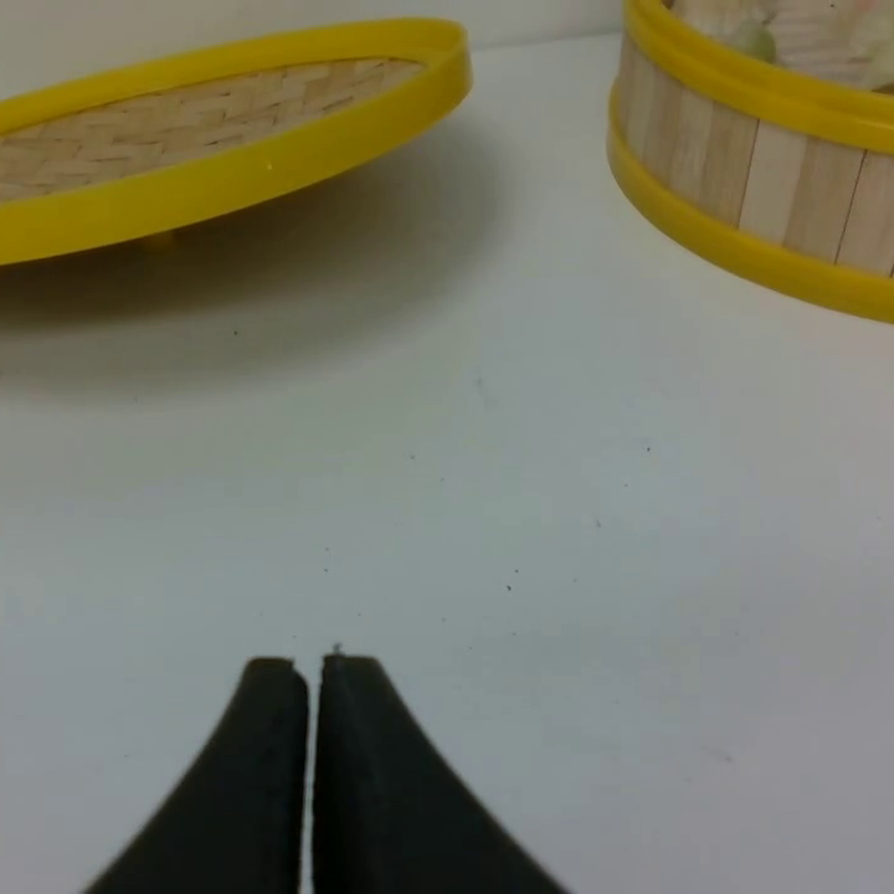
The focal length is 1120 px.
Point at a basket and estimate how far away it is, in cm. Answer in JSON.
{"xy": [882, 203], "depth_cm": 35.4}
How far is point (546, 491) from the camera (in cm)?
32.3
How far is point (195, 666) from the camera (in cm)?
28.3
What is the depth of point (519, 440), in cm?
34.1
